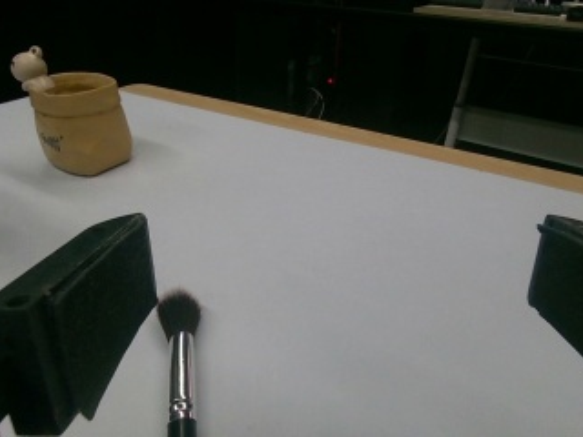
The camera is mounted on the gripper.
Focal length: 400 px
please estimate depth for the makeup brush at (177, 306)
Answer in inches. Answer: About 8.3 inches from the camera.
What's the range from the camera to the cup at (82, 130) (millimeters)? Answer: The cup at (82, 130) sits about 345 millimeters away.
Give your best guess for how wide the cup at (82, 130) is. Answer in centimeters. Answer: Something like 7.3 centimeters.
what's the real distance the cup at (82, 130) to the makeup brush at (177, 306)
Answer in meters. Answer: Close to 0.223 meters.
